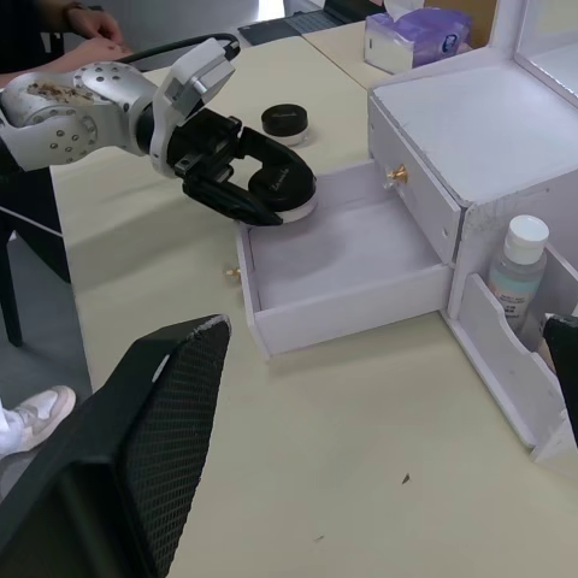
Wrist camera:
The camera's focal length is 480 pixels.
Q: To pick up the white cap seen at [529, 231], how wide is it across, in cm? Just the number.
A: 2.1
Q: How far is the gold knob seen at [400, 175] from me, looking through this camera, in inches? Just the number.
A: 13.4
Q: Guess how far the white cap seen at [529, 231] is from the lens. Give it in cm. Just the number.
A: 26.5
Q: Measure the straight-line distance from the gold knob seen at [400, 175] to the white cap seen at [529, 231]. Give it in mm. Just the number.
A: 110
